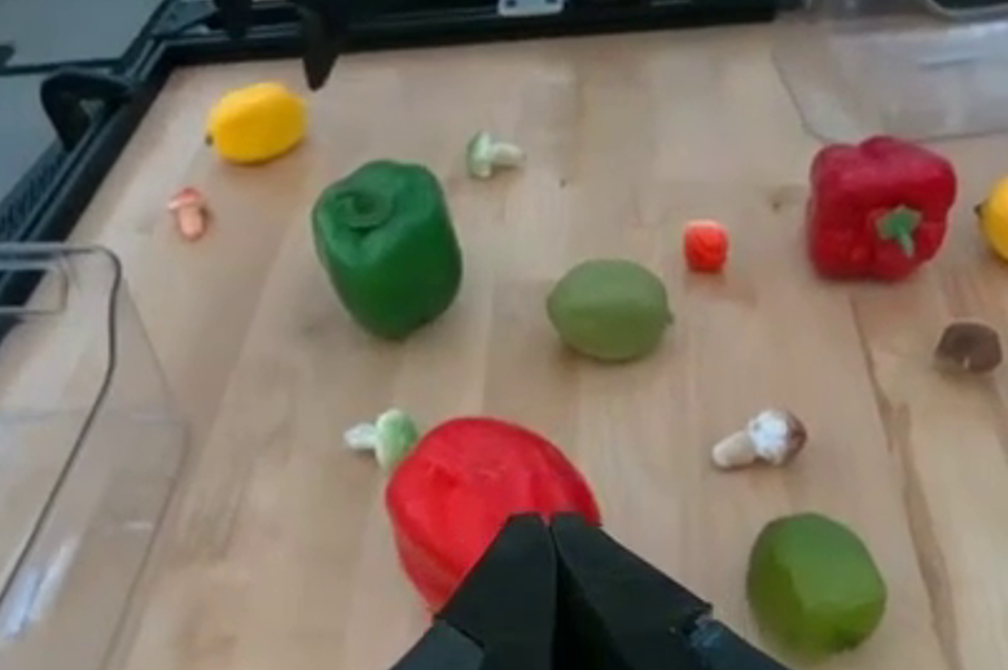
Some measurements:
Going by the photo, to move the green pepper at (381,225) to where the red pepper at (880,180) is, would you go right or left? Right.
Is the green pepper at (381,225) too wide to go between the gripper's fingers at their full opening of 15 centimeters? No.
